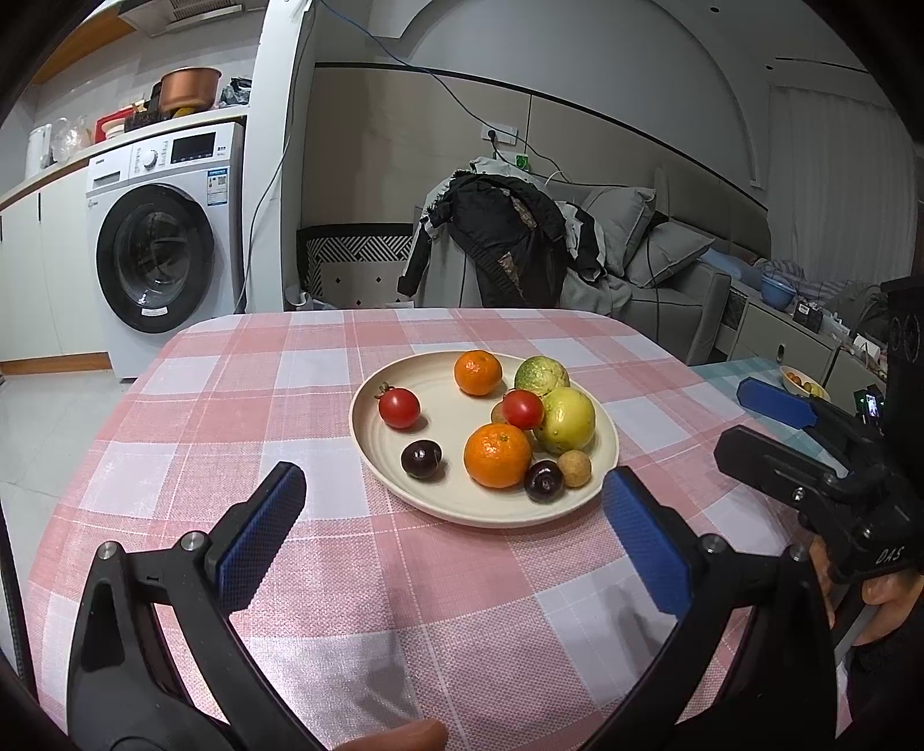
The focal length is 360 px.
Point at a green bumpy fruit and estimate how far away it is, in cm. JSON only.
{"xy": [541, 376], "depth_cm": 27.8}
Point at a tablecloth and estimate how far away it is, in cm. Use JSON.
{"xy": [231, 416], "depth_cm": 25.3}
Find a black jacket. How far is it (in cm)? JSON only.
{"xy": [503, 243], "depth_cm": 86.5}
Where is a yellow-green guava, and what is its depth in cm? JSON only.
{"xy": [565, 419], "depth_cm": 22.9}
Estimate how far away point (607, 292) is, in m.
1.084
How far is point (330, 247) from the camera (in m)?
1.467
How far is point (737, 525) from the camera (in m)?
0.184
